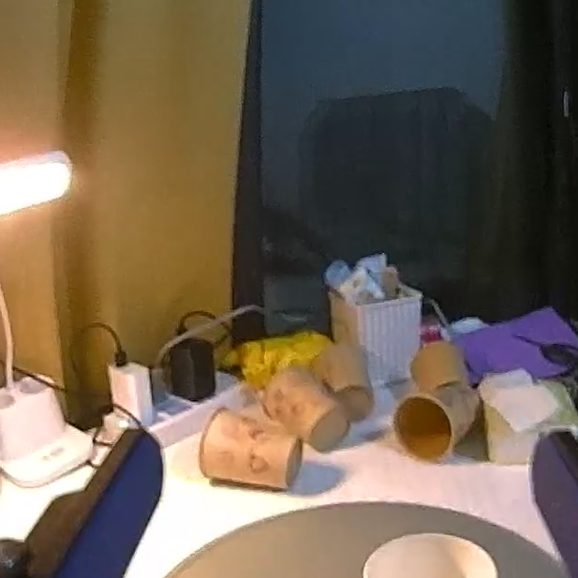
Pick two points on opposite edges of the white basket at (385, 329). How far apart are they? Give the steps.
Physical size ≈ 11.3 cm
Edges: (334, 339), (419, 333)
Apparent size = √((419 − 334)² + (339 − 333)²) = 85 px
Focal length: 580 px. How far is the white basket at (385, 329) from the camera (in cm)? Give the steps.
Distance from the camera = focal length × physical size ÷ apparent size = 580 × 11.3 ÷ 85 = 77.1 cm
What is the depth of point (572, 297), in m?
1.271
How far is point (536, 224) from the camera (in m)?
1.294
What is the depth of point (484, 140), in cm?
119.7
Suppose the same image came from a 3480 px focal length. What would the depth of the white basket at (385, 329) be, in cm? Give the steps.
Distance from the camera = focal length × physical size ÷ apparent size = 3480 × 11.3 ÷ 85 = 462.6 cm
